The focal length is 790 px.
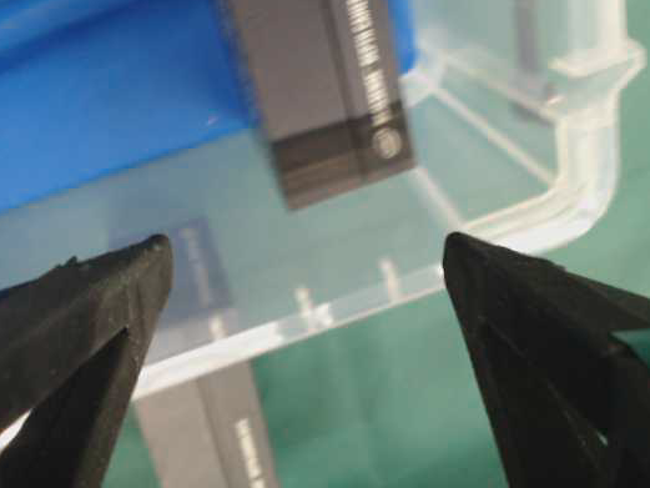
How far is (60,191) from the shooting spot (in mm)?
363

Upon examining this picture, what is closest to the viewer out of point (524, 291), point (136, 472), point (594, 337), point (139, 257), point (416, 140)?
point (594, 337)

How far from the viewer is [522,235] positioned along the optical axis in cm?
27.5

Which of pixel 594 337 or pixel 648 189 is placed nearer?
pixel 594 337

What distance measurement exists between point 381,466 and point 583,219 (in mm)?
307

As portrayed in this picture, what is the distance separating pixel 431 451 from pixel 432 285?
1.002 feet

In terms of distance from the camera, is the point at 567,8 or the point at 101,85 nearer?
the point at 567,8

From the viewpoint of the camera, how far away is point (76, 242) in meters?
0.333

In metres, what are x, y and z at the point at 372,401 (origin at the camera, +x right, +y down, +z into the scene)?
(0.030, 0.100, 0.510)

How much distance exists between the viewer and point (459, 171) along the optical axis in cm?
30.6

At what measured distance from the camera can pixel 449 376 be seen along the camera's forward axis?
0.518 m

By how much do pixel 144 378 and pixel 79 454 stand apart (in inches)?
5.06

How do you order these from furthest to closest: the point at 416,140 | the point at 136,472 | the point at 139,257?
the point at 136,472
the point at 416,140
the point at 139,257

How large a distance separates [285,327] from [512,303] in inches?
5.53

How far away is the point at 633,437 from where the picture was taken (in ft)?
0.295

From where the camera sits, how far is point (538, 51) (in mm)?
272

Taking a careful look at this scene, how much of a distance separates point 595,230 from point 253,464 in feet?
0.838

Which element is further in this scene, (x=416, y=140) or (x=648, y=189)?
(x=648, y=189)

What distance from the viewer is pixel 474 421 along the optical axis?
54.1 centimetres

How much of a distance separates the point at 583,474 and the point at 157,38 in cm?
27.3

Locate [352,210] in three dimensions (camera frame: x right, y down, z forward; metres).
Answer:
(0.010, -0.013, 0.301)

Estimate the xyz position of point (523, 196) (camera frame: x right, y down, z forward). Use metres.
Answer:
(0.071, -0.017, 0.285)

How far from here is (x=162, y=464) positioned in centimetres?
36.9
